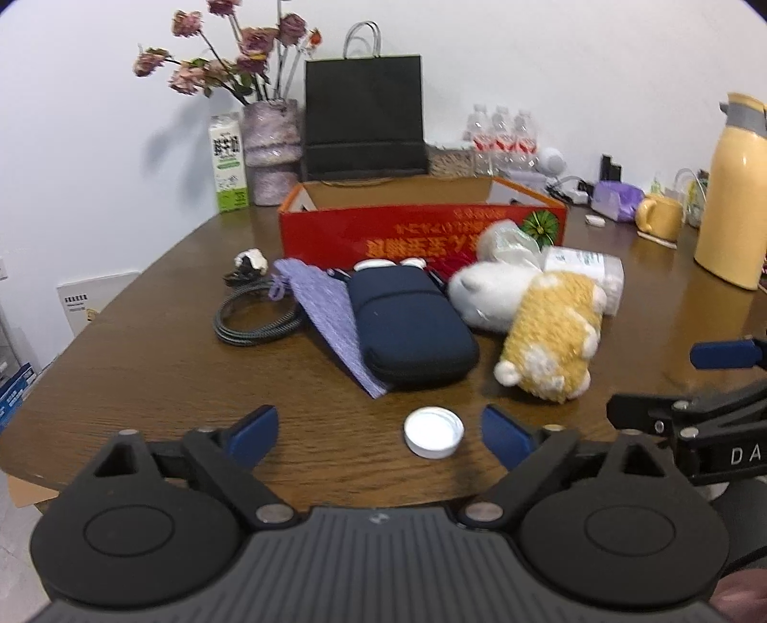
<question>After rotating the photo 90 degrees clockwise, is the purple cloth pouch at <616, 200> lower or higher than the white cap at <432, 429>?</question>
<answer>Lower</answer>
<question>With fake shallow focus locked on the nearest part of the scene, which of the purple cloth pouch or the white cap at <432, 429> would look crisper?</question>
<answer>The white cap</answer>
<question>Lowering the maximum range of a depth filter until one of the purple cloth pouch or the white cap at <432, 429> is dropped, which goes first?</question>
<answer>The purple cloth pouch</answer>
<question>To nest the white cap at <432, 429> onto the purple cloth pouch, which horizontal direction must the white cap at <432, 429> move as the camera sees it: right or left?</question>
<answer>Right</answer>
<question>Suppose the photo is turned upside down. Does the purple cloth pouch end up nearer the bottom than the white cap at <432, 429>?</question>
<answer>Yes</answer>
